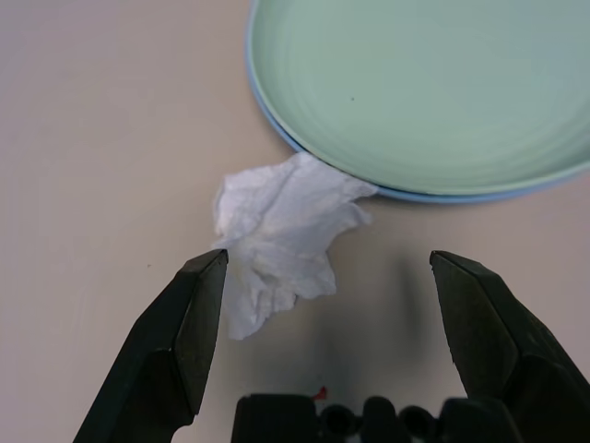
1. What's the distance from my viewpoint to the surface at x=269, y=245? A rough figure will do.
around 15 centimetres
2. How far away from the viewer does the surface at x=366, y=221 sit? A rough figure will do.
around 16 centimetres
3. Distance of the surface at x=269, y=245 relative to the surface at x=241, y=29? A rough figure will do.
around 14 centimetres
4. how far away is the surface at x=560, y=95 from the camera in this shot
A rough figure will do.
around 16 centimetres
